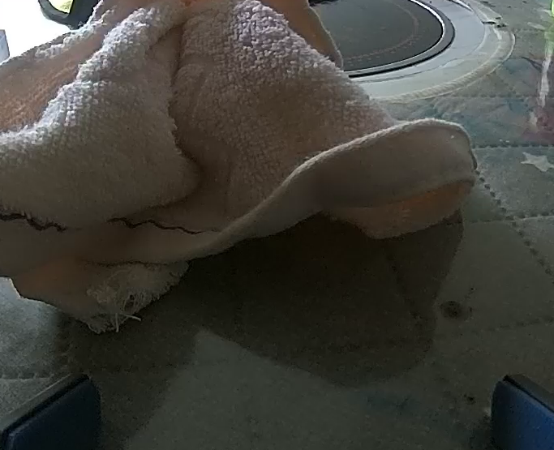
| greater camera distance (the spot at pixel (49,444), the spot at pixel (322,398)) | the spot at pixel (322,398) |
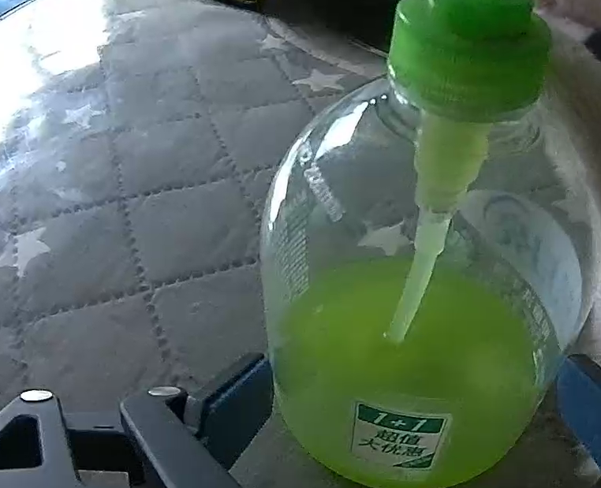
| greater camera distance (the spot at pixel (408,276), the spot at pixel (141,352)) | the spot at pixel (141,352) |
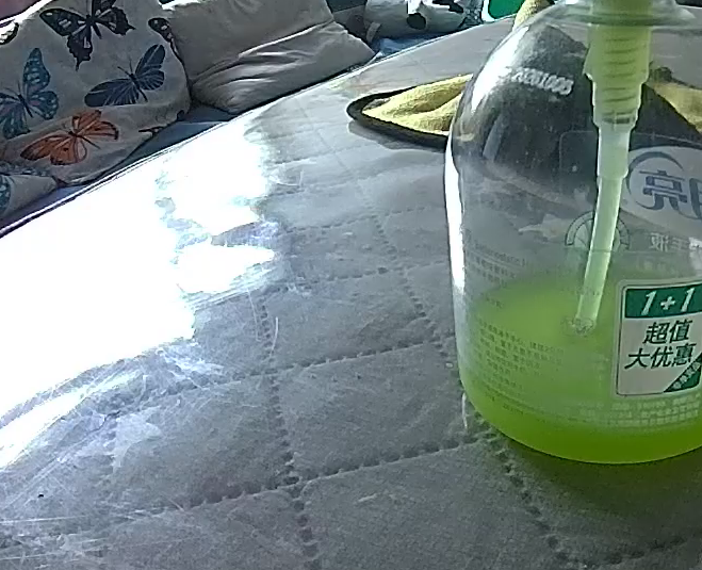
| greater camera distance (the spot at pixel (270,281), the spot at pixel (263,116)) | the spot at pixel (263,116) |
